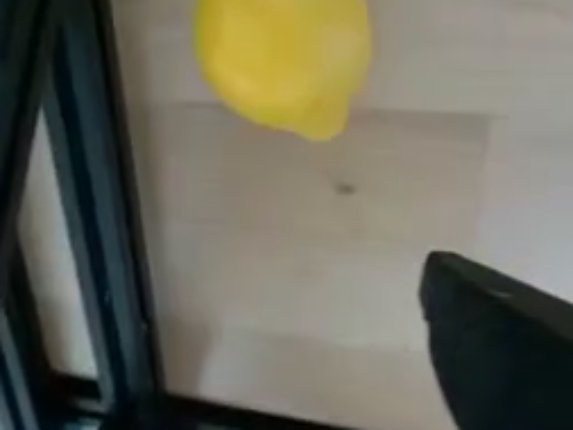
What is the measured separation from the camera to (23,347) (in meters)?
0.268

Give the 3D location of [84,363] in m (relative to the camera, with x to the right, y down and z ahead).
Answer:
(-0.081, 0.060, 0.292)

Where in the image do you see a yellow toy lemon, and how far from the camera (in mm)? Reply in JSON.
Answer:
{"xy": [284, 26], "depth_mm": 176}

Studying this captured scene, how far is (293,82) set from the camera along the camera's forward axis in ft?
0.595

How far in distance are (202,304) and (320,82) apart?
0.120 meters

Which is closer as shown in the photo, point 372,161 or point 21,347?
point 372,161

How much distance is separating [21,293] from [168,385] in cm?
7.5

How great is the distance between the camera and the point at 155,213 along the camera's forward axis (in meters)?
0.256

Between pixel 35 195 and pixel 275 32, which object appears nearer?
pixel 275 32

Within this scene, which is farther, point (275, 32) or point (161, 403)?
point (161, 403)

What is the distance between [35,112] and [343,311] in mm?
139

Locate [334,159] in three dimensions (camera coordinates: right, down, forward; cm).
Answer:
(1.3, -1.7, 23.0)

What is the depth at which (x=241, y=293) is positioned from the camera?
0.269m

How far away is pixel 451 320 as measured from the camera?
98mm

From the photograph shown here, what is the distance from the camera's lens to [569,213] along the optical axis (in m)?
0.228

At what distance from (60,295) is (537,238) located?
165 millimetres

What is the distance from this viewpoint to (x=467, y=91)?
211mm

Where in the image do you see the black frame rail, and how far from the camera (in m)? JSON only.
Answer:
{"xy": [3, 10], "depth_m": 0.154}

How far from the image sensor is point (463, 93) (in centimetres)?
21.2
